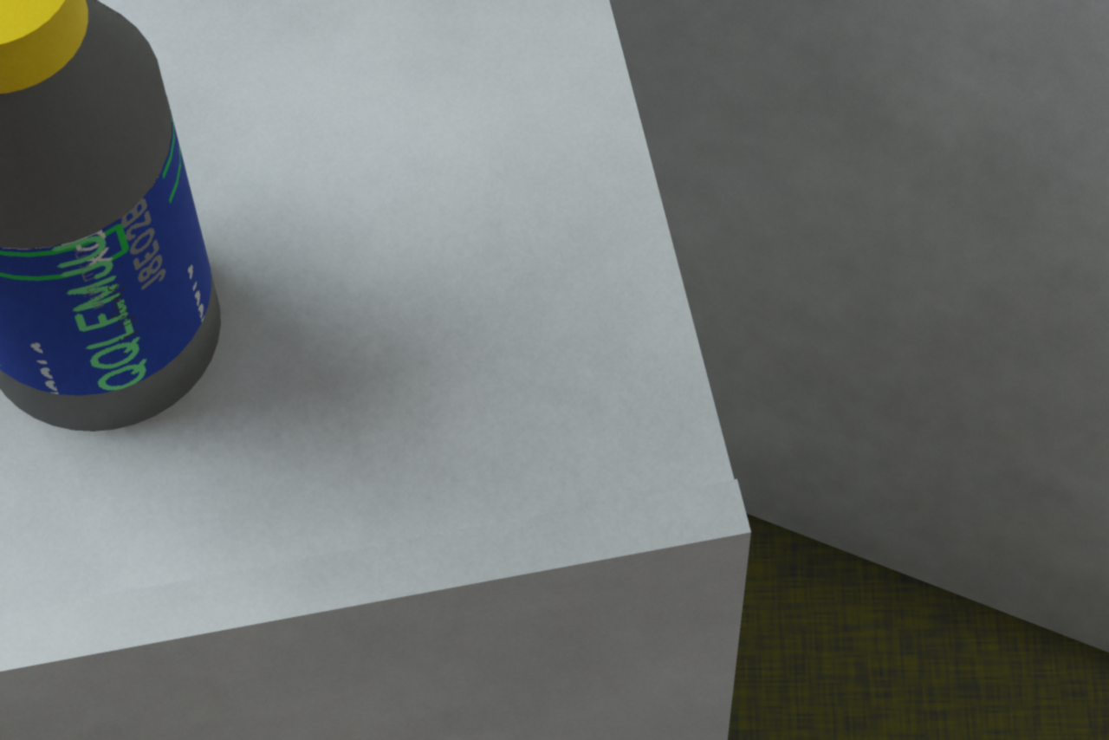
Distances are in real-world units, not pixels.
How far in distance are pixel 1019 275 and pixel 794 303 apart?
111 mm

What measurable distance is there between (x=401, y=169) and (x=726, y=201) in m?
0.433

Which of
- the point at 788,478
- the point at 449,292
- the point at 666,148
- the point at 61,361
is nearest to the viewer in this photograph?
the point at 61,361

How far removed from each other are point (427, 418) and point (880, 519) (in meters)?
0.637

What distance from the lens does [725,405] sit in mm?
1099

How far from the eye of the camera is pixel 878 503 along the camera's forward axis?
111.4 cm

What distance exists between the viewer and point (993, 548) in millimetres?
1103

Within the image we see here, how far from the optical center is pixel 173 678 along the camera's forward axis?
1.658 ft

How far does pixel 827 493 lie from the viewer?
112.6cm

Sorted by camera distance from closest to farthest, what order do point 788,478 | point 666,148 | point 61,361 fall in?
1. point 61,361
2. point 666,148
3. point 788,478

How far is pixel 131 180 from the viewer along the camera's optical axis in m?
0.452

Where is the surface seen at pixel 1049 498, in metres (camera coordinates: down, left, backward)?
(0.053, -0.204, -1.048)

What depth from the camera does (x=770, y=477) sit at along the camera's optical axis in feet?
3.730

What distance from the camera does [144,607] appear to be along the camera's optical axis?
0.494 metres

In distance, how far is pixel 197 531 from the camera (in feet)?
1.647

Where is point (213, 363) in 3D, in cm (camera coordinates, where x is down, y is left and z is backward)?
(-0.1, 7.0, -52.1)

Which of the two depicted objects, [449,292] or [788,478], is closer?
[449,292]

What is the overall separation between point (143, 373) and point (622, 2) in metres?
0.423

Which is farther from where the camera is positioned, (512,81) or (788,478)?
(788,478)

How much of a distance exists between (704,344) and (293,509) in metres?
0.572

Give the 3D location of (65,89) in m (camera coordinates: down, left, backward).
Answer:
(-0.048, 0.084, -0.436)

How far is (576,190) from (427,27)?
0.179 feet
